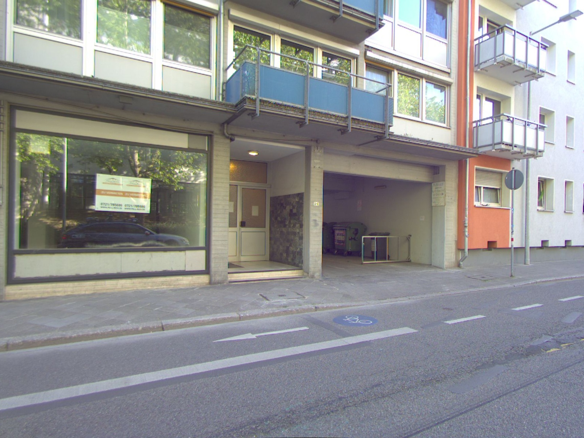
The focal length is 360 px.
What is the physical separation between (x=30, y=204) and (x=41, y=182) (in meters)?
0.71

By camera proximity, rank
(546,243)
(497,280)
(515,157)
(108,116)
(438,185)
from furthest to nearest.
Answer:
(546,243), (515,157), (438,185), (497,280), (108,116)

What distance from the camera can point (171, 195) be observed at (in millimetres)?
12425

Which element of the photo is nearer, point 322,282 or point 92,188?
point 92,188

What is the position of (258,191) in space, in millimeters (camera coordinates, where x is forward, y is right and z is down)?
(11939, -1097, -877)

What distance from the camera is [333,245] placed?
1597 centimetres

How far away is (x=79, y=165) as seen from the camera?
14110mm

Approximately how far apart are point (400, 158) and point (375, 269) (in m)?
3.65

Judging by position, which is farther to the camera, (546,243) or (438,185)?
(546,243)

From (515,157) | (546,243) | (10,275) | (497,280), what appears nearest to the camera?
(10,275)

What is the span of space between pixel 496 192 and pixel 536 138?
2275 millimetres

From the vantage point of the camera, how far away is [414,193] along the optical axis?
519 inches

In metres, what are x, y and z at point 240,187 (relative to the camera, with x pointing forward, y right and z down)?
(11.24, -1.58, -0.93)

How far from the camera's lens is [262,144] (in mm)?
9458

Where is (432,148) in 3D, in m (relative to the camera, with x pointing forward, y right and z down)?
(10.58, 4.20, -2.03)

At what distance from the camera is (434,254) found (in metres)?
12.1

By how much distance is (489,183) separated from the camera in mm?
13250

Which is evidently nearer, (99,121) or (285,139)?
(99,121)

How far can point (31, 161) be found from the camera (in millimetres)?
11054

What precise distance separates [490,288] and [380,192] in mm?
6729

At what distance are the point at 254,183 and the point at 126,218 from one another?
473 inches

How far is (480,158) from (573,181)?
269 inches

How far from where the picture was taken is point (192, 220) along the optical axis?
921cm
